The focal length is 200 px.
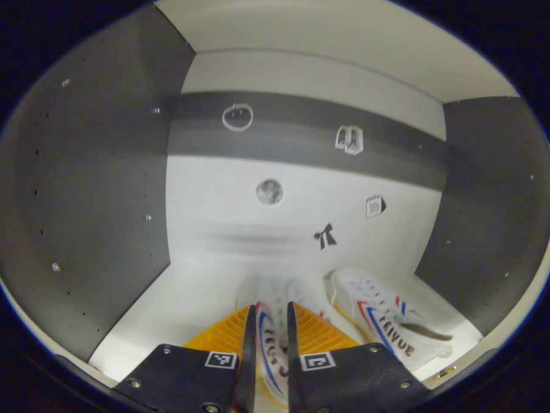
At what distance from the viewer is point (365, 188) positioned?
298 mm

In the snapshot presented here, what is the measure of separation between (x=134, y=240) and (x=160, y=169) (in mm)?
130

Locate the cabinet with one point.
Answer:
(85, 191)

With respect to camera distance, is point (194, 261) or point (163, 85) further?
point (194, 261)

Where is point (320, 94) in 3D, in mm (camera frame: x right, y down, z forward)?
(71, -199, 251)

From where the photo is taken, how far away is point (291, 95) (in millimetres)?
253

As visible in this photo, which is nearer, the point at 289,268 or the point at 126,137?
the point at 126,137

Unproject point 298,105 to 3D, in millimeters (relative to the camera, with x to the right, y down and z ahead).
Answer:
(37, -176, 257)

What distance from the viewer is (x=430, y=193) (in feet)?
0.972

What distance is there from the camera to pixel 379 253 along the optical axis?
13.31 inches

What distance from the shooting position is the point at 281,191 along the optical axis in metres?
0.301

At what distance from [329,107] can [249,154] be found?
15.2 centimetres

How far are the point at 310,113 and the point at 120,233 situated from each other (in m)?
0.321

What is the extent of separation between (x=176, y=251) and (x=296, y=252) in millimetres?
234

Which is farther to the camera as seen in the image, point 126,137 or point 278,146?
point 278,146

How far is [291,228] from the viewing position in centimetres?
32.1

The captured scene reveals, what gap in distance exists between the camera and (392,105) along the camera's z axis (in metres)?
0.249

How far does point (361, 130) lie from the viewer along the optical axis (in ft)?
0.875
